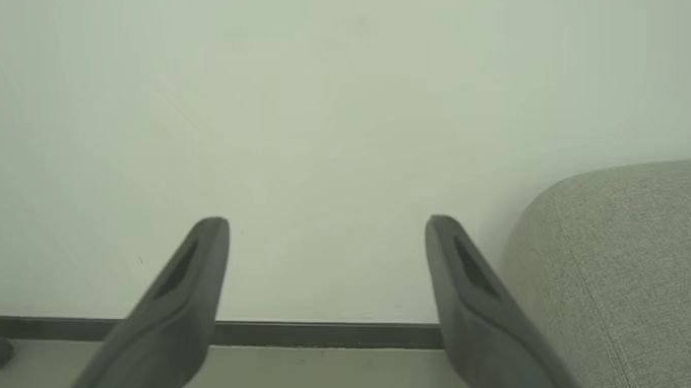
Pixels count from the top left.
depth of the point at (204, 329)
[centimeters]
9.5 cm.
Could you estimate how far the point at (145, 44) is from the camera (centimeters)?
54.5 cm.
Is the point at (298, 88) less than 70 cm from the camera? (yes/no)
Yes.
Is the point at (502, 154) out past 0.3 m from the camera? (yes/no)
Yes.
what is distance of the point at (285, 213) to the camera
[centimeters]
63.2 cm.
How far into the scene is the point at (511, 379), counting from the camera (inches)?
2.9 in.
